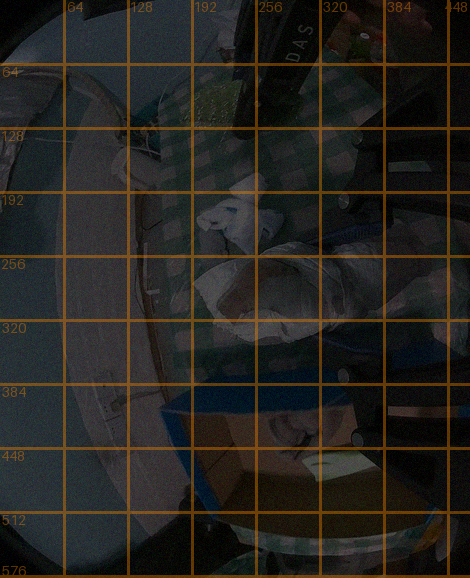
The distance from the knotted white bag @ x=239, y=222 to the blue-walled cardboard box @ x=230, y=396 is 201mm.
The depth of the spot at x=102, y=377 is 621mm.
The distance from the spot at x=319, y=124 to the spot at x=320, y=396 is 348mm.
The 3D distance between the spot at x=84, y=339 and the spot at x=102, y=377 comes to 148mm.
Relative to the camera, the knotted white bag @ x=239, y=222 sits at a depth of 264mm.
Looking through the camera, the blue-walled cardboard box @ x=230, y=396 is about 208mm away.
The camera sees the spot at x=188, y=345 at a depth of 313mm.
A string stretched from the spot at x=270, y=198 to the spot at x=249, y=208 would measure 43mm.
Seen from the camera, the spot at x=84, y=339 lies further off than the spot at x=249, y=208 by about 328mm.
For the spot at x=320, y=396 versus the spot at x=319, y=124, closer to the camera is the spot at x=320, y=396.
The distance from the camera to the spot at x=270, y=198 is 286mm.
